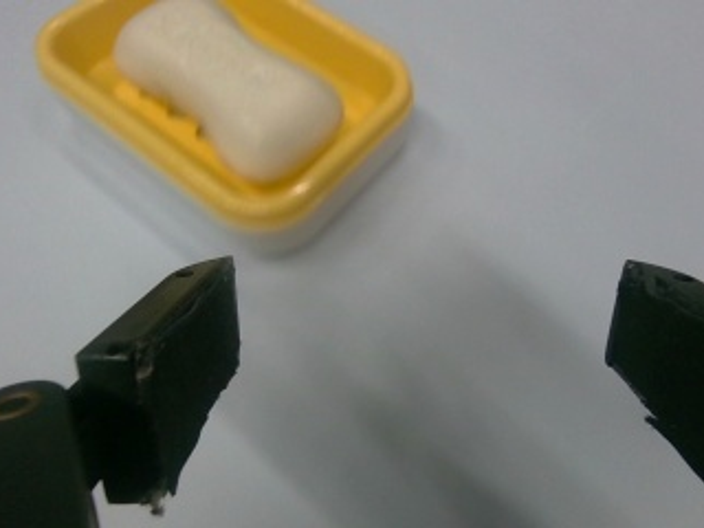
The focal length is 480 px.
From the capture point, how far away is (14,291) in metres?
0.181

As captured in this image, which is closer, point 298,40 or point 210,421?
point 210,421

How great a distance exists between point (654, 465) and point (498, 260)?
0.090 meters

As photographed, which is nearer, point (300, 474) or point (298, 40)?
point (300, 474)

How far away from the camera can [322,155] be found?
6.90 inches

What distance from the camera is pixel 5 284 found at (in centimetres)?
18.2

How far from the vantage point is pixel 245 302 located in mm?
181

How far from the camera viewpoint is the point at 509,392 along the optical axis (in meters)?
0.169

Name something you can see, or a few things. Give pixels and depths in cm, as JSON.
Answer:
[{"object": "dish", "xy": [372, 122], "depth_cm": 17.2}]

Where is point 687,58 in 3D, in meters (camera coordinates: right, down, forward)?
(0.179, -0.110, 0.244)

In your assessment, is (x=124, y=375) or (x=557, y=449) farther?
(x=557, y=449)

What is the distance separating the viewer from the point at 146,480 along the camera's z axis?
68mm

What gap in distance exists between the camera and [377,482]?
156 millimetres

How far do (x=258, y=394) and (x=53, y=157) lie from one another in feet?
0.442

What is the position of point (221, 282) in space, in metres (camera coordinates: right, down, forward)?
(-0.023, 0.003, 0.086)

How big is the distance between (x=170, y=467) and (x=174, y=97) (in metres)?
0.148

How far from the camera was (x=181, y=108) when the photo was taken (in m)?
0.182

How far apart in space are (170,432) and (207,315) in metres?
0.019
